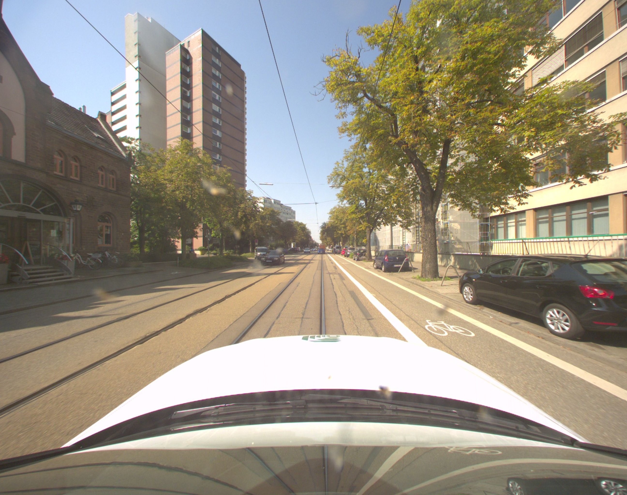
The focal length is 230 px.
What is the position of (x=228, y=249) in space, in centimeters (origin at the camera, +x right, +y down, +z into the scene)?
(-2103, 74, 5498)

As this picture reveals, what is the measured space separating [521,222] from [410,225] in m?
9.87

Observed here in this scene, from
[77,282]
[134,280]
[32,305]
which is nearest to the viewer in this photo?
[32,305]

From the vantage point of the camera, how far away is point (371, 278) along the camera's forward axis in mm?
12239

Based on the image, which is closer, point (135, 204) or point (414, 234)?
point (135, 204)

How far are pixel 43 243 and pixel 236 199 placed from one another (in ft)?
56.6

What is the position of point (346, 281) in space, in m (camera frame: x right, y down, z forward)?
(1.33, 1.64, 11.08)

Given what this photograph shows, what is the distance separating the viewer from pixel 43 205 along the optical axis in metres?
11.3

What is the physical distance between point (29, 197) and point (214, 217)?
15549 millimetres

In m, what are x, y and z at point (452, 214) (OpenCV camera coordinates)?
(15.05, -3.46, 26.19)

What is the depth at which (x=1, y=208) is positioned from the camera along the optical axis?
365 inches

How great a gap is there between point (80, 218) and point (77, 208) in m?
0.62

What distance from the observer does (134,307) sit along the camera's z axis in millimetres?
6462

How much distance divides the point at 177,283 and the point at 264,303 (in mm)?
7265

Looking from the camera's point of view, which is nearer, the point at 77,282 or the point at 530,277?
the point at 530,277

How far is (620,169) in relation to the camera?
1402 cm

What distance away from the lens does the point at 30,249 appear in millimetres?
10701

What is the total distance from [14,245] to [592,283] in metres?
20.4

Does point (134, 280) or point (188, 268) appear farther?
point (188, 268)

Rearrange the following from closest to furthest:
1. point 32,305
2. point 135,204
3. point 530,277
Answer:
point 530,277, point 32,305, point 135,204

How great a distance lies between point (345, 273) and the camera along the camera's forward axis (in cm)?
1425

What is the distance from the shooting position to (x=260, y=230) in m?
39.8

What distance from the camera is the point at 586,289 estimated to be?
3875mm
